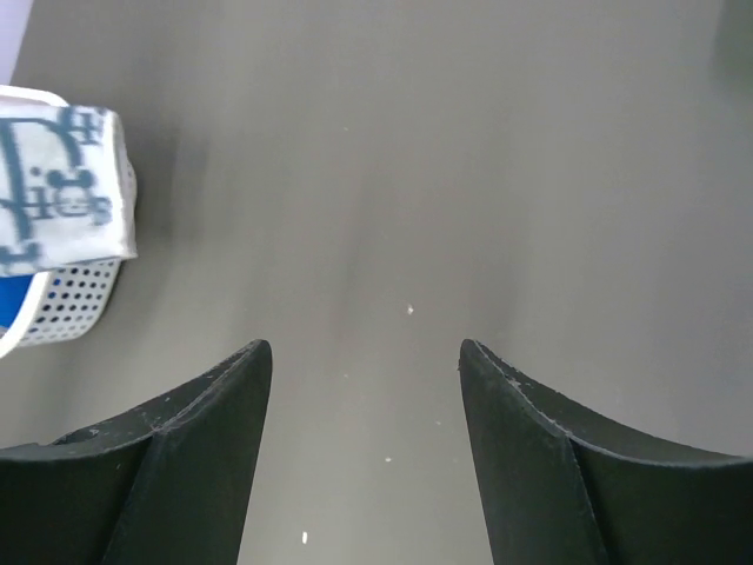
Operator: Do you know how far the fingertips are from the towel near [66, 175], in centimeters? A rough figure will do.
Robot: Approximately 30 centimetres
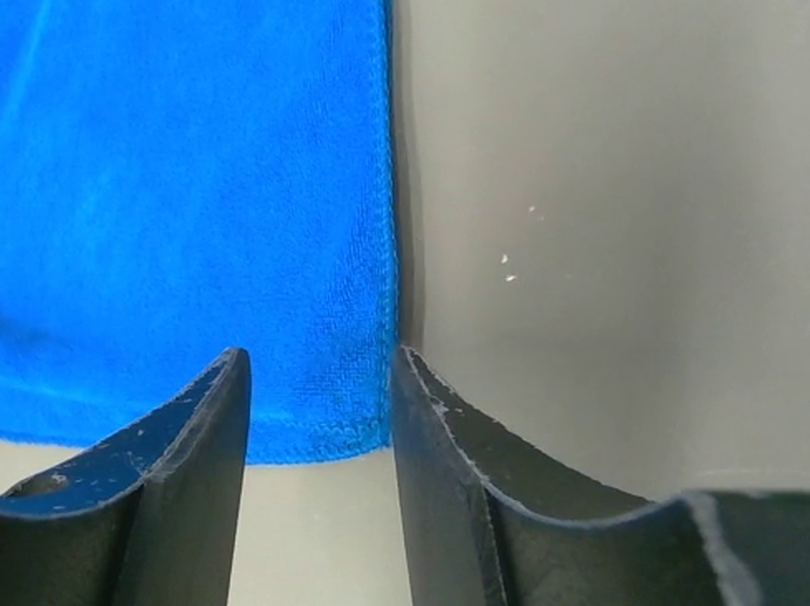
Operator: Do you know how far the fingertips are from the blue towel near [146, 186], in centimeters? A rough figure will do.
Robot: Approximately 13 centimetres
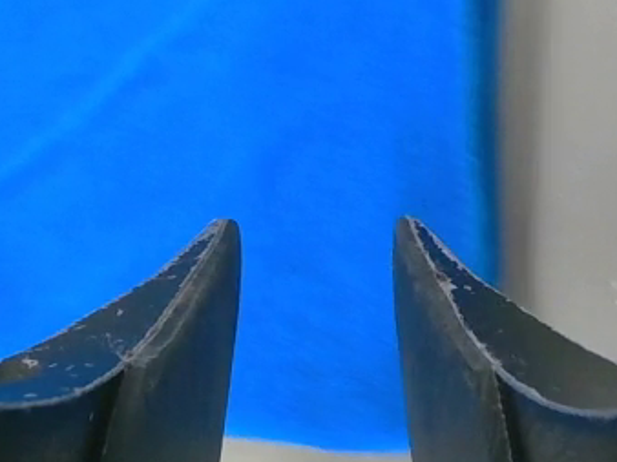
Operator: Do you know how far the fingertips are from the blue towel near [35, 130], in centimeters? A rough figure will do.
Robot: Approximately 18 centimetres
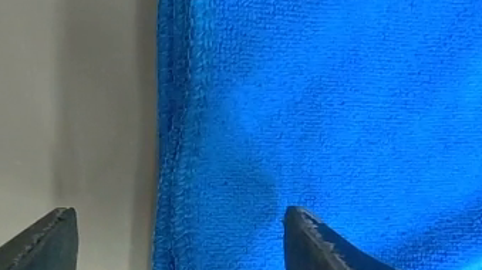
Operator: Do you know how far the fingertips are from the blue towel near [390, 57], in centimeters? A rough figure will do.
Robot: Approximately 7 centimetres
